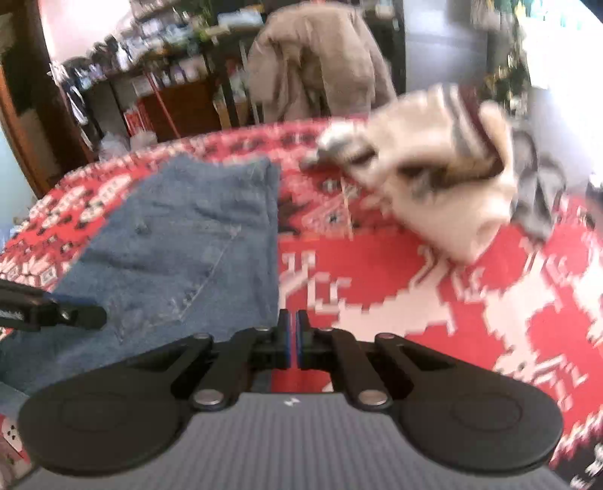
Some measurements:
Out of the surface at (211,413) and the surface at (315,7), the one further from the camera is the surface at (315,7).
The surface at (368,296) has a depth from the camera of 0.195 metres.
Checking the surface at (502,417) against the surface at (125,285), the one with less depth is the surface at (502,417).
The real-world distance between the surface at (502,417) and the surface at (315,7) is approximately 1.073 metres.
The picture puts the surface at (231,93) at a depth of 1.343 metres.
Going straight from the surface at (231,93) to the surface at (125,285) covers 1.441 metres.
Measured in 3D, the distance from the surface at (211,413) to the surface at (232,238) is 0.194 metres.
